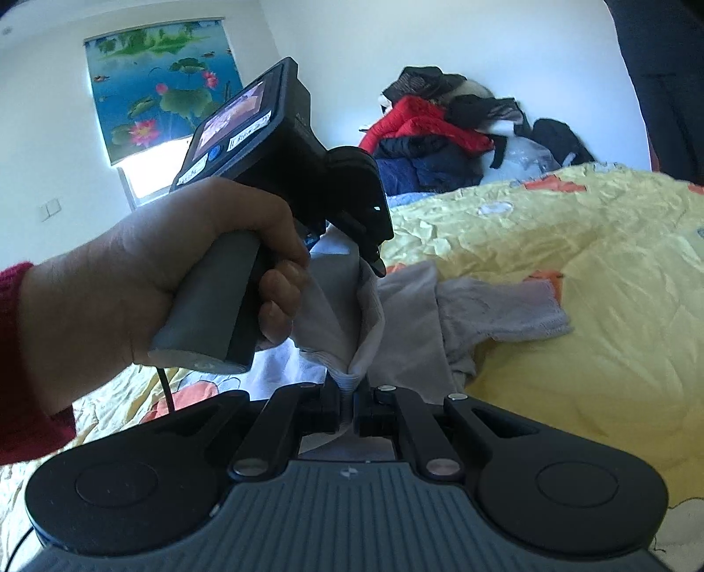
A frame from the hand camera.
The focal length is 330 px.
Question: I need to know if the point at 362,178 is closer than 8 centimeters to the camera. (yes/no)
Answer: no

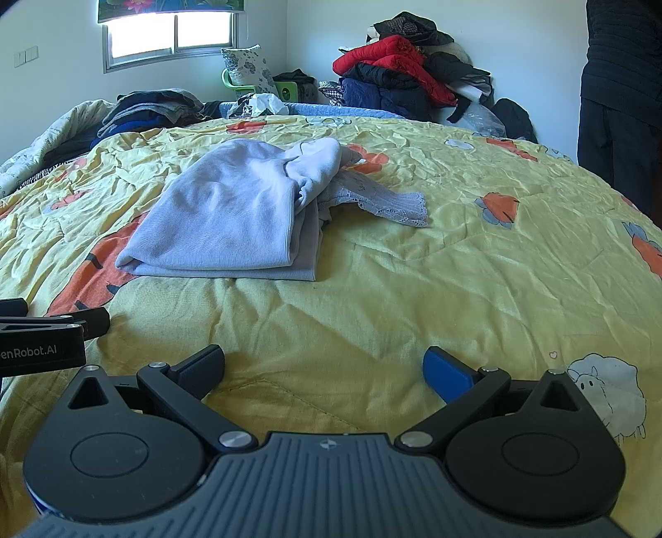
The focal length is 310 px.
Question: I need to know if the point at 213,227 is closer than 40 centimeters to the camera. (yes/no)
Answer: yes

